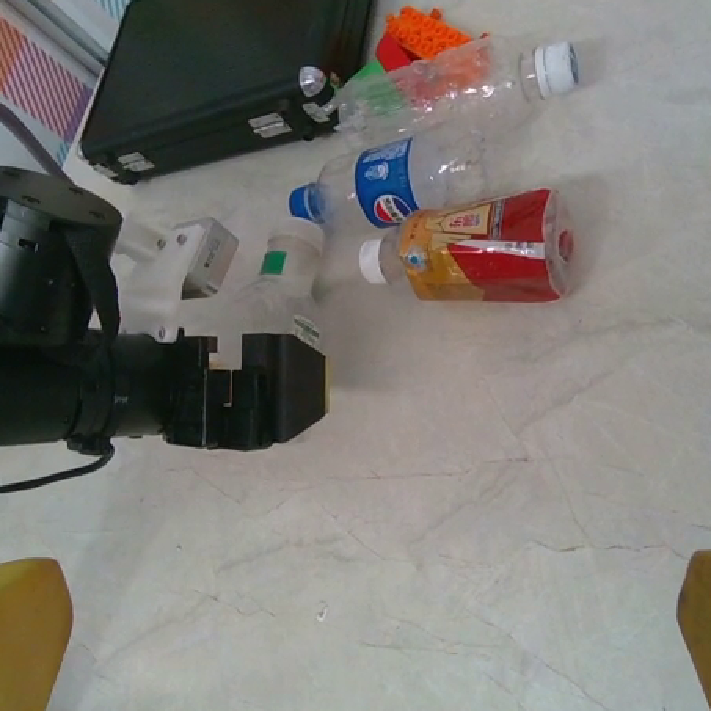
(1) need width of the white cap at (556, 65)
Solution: about 2.5 cm
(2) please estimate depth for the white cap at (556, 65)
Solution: about 38.4 cm
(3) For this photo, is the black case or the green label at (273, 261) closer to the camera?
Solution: the green label
